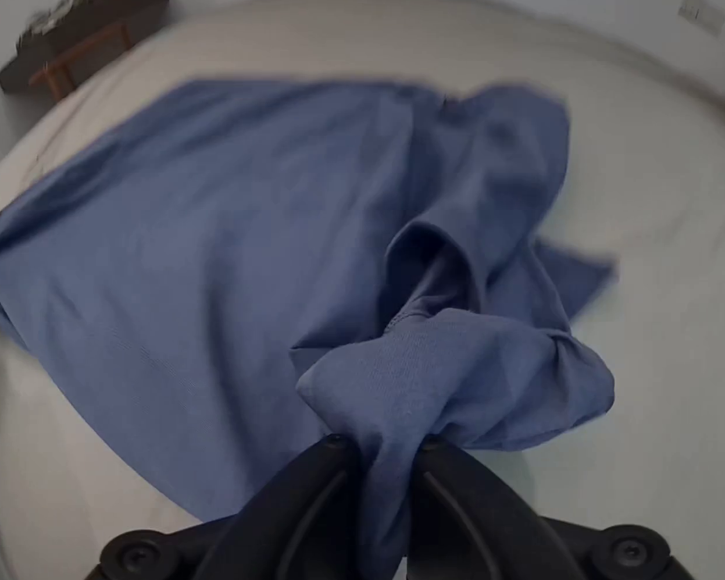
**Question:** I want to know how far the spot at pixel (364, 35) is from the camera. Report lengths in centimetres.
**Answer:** Roughly 47.5 centimetres from the viewpoint.

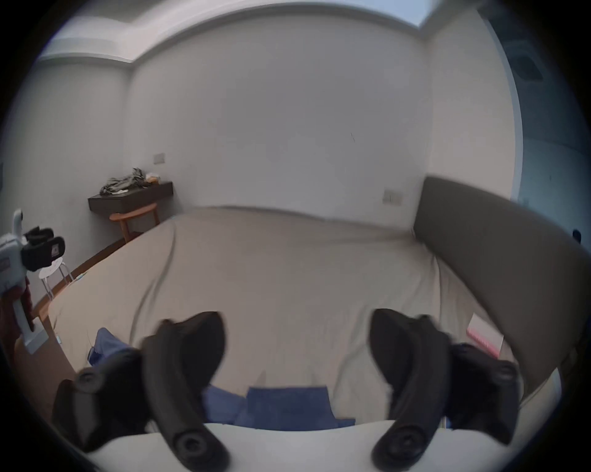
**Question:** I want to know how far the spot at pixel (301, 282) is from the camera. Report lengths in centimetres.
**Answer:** Roughly 66.4 centimetres from the viewpoint.

